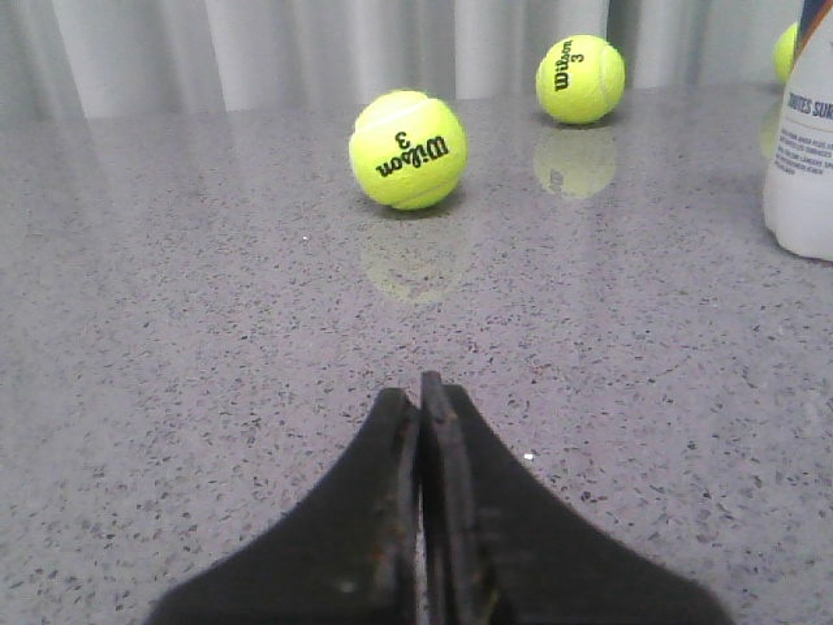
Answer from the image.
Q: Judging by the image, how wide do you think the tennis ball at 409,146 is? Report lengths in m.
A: 0.066 m.
